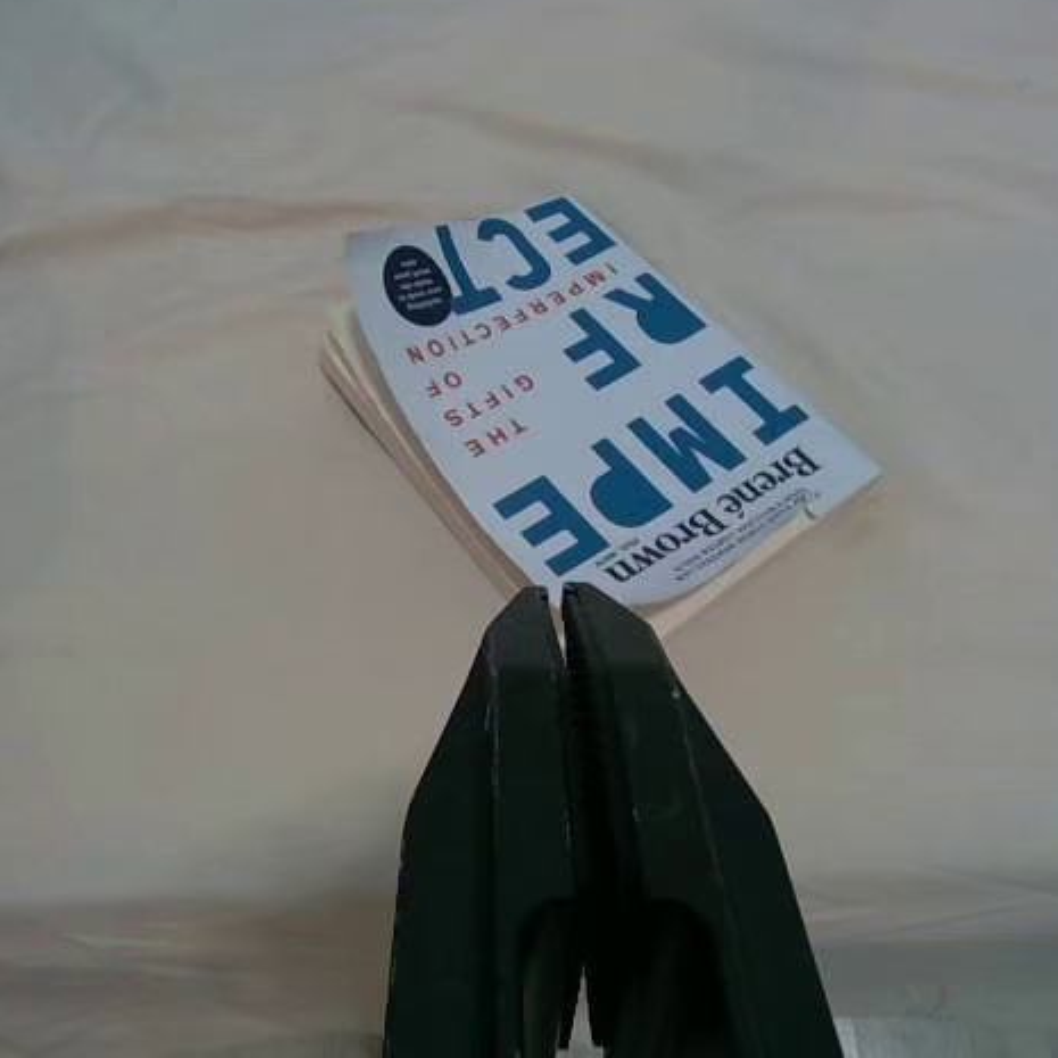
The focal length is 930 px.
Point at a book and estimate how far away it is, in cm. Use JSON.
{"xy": [594, 399], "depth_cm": 36.6}
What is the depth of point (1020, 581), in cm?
32.9
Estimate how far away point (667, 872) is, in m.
0.066
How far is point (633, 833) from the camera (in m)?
0.068
